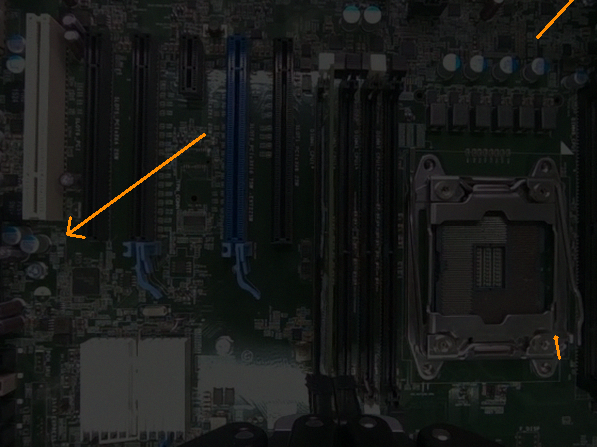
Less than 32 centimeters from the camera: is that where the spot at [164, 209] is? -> yes
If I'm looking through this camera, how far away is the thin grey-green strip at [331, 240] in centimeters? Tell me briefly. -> I'd say 18.8 centimeters.
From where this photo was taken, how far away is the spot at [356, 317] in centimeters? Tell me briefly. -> The depth is 19.0 centimeters.
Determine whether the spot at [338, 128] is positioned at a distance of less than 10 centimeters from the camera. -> no
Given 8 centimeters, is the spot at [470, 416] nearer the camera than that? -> no
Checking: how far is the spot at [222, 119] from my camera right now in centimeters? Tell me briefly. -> 19.5 centimeters from the camera.
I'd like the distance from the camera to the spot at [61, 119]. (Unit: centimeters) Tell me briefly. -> It's roughly 19.0 centimeters from the lens.
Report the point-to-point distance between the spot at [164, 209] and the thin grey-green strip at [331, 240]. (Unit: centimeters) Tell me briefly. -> ~7.7 centimeters
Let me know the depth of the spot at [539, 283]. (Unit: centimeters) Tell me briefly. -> Estimated at 19.2 centimeters.
